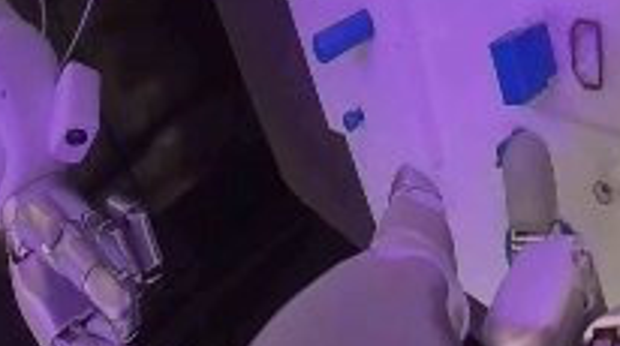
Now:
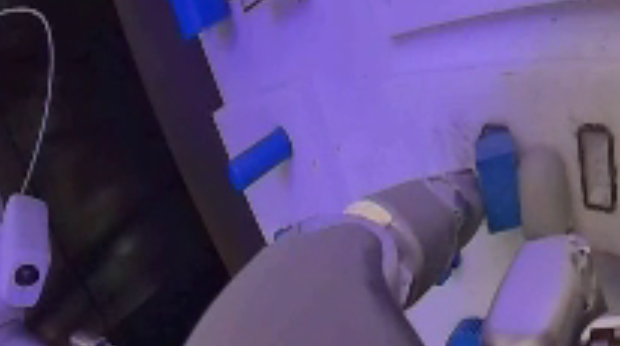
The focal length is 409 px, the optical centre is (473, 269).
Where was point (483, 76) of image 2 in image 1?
out of view
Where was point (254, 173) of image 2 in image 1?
[335, 49]
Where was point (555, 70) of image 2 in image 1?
out of view
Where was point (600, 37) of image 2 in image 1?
out of view
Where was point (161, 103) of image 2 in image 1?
out of view
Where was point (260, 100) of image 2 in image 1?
out of view
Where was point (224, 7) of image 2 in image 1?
out of view
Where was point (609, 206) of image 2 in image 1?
out of view
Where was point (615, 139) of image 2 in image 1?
out of view
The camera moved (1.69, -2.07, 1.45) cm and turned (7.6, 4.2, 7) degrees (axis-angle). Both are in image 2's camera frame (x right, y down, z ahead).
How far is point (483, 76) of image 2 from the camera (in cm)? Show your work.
In image 1: out of view, so can't triangulate
Depth by eye ≈ 13.4 cm
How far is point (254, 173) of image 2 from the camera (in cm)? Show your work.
In image 1: (335, 49)
Lens distortion: too large to triangulate
Depth by eye ≈ 21.2 cm
